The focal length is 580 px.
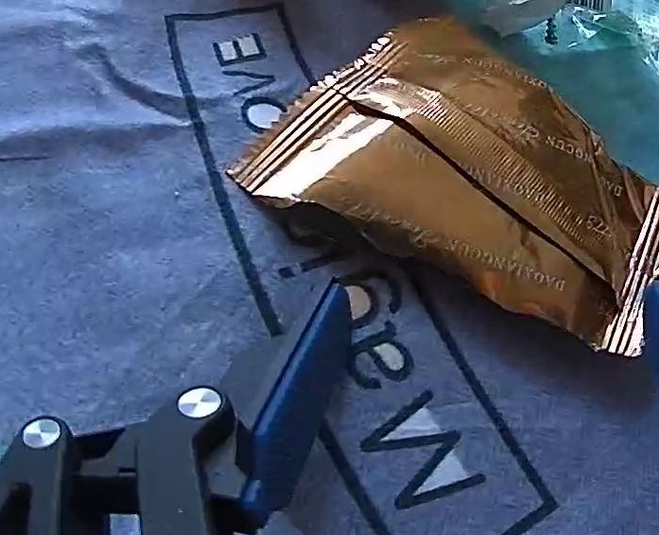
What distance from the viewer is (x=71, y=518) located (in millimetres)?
74

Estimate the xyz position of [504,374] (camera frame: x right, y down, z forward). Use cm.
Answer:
(4.0, 2.7, 13.4)

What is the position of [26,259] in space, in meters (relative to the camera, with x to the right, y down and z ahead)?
(-0.070, 0.002, 0.122)

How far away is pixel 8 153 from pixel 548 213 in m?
0.138

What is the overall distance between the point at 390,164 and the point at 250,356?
0.060m

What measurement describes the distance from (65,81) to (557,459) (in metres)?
0.157

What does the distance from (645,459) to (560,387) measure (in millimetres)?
31

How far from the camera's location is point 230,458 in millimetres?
81

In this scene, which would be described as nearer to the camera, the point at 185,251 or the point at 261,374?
the point at 261,374

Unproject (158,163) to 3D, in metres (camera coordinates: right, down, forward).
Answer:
(-0.043, -0.023, 0.140)

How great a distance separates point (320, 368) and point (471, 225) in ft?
0.171

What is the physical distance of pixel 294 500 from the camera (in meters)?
0.113

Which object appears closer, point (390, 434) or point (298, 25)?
point (390, 434)

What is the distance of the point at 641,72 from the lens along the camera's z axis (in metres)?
0.199

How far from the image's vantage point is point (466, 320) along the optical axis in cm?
13.9

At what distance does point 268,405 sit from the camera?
90 millimetres

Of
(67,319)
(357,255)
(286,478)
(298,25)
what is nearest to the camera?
(286,478)

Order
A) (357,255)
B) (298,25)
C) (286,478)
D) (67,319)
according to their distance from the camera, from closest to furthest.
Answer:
1. (286,478)
2. (67,319)
3. (357,255)
4. (298,25)

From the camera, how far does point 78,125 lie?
139 mm

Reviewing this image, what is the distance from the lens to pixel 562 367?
0.452ft

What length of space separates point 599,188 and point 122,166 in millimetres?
124

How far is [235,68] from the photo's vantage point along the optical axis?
159 millimetres

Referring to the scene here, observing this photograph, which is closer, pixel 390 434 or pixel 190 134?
pixel 390 434
